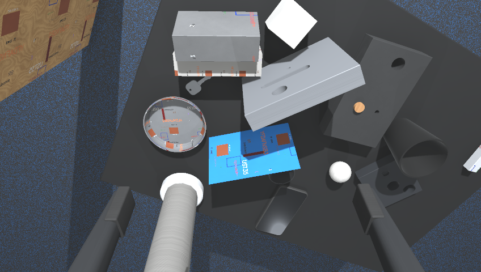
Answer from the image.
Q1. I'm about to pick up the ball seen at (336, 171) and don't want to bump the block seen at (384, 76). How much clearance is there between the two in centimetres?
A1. 5.6

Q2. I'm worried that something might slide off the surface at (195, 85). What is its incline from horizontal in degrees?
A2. 1

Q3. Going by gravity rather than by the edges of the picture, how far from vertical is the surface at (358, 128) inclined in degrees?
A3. 90

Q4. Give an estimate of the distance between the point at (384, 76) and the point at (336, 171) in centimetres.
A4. 20.0

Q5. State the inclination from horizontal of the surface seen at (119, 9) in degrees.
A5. 0

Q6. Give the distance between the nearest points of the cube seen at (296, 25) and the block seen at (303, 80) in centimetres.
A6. 2.2

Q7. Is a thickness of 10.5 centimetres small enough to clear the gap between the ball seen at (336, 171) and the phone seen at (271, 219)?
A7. No.

